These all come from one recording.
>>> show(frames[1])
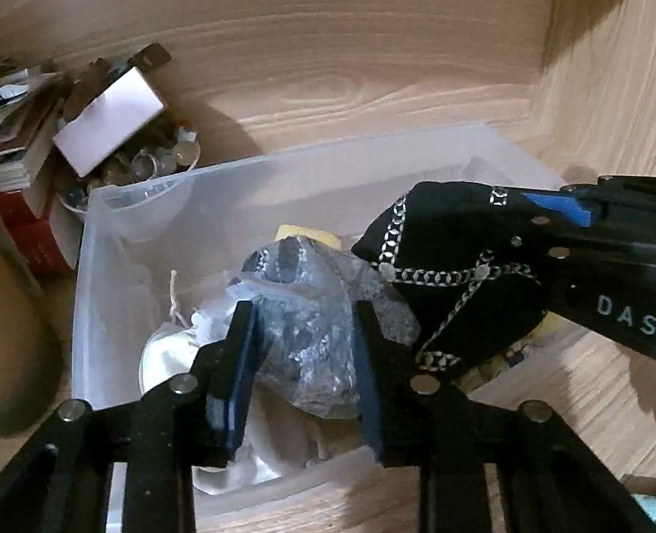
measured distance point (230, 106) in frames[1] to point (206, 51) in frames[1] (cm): 5.2
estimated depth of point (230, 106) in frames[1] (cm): 28.2
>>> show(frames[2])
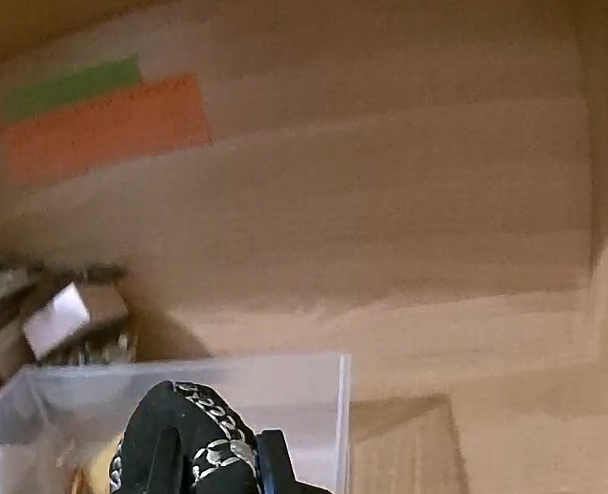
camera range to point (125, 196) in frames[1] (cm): 17.1
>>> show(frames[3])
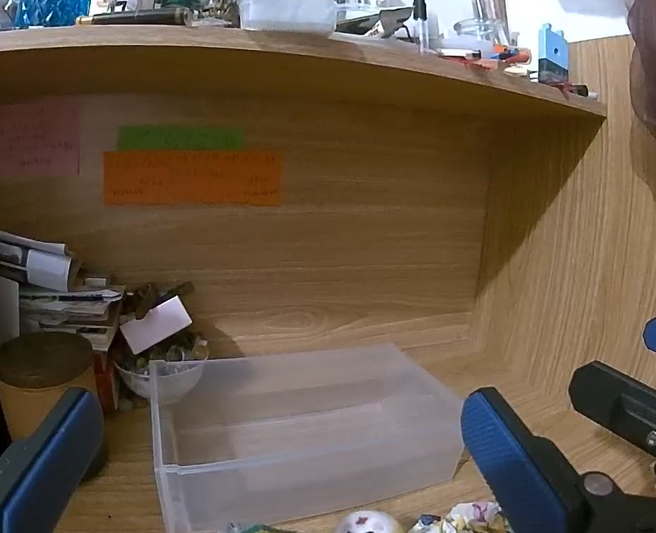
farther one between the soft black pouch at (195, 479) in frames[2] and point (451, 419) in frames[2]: point (451, 419) in frames[2]
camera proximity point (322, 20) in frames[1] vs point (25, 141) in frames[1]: point (25, 141) in frames[1]
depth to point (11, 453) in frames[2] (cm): 24.9
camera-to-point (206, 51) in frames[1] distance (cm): 24.2
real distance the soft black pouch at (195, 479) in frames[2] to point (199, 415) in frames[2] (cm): 1.7
